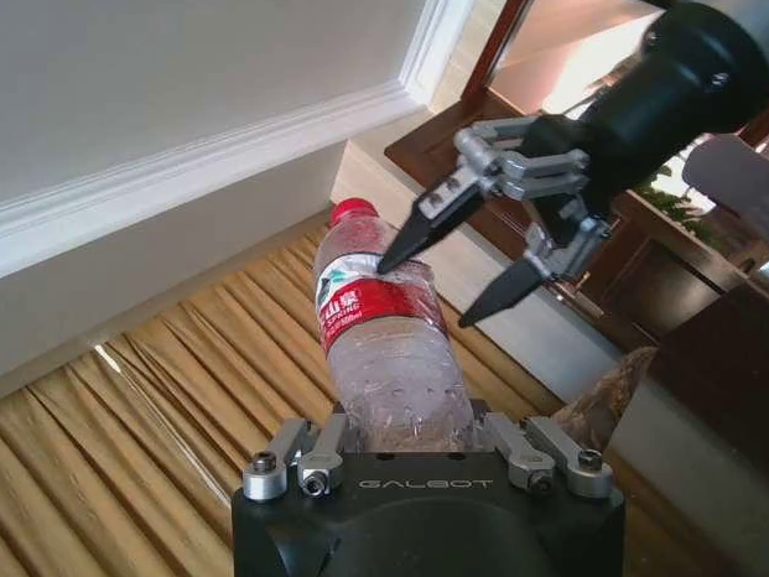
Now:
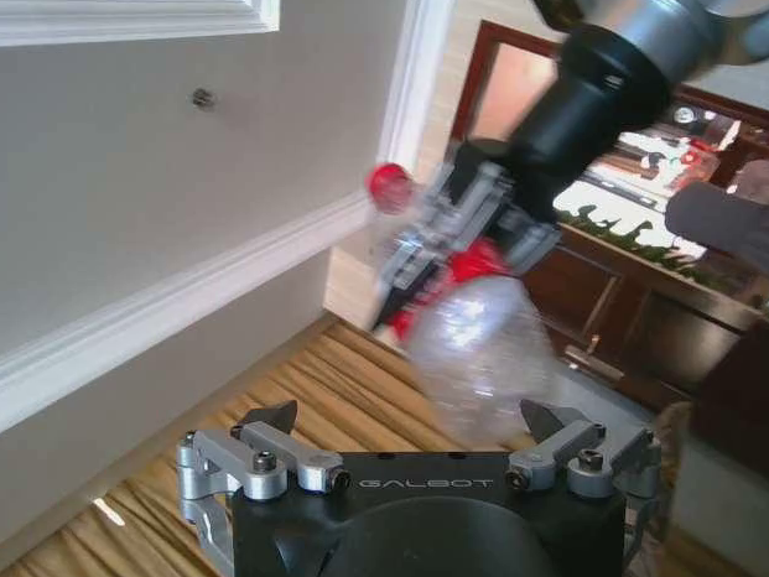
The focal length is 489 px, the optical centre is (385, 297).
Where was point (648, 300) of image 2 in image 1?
[645, 247]
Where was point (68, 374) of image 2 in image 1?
[79, 226]
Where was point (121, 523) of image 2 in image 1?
[119, 369]
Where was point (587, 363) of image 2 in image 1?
[573, 297]
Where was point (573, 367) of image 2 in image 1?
[560, 298]
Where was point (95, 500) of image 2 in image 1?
[96, 346]
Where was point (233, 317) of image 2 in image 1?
[241, 196]
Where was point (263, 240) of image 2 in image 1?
[279, 121]
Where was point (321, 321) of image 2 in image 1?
[325, 213]
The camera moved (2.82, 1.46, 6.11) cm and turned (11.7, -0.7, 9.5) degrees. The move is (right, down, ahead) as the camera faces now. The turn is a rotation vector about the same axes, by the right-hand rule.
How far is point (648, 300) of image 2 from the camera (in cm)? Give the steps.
Same point in image 1: (645, 247)
Lens distortion: small
With the camera's turn undone = (645, 247) rotated by (-11.7, 0.7, -9.5) degrees = (647, 304)
Parallax in y = 304 - 300 = 4 px, too small to triangulate
Depth by eye ≈ 228.1 cm
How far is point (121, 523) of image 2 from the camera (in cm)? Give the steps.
Same point in image 1: (119, 369)
Lens distortion: small
With the camera's turn undone = (119, 369) rotated by (-11.7, 0.7, -9.5) degrees = (135, 521)
Parallax in x = 135 - 121 = 14 px
Pixels from centre = 135 - 385 = -250 px
Depth = (focal length × move right - pixels from centre × move ahead) / parallax = (489 × 2.82 - (-250) × 6.11) / 14 = (1378.98 - (-1527.5)) / 14 = 2906.48 / 14 = 207.6 cm
